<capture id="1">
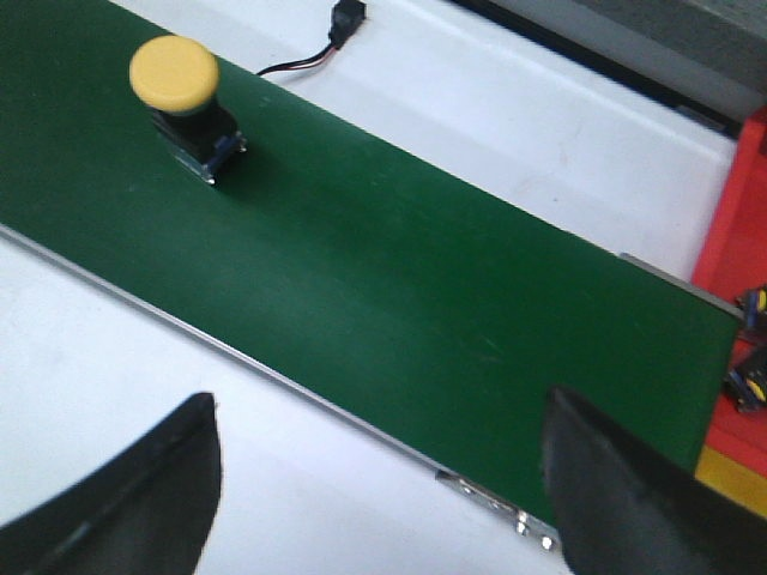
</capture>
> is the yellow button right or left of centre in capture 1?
Left.
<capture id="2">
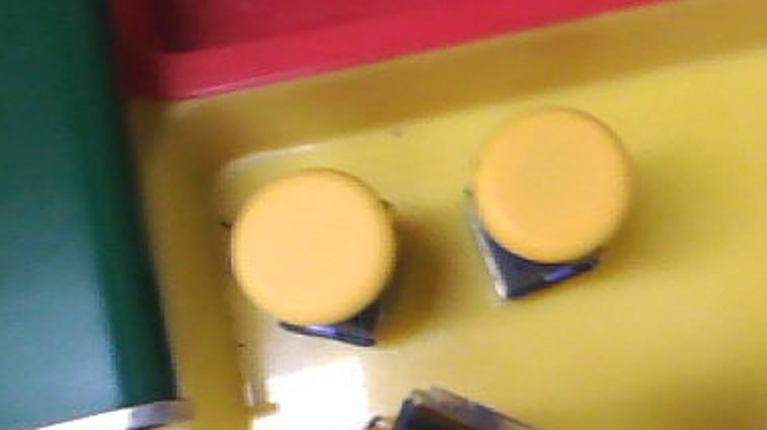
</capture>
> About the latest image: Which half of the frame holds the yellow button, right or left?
Right.
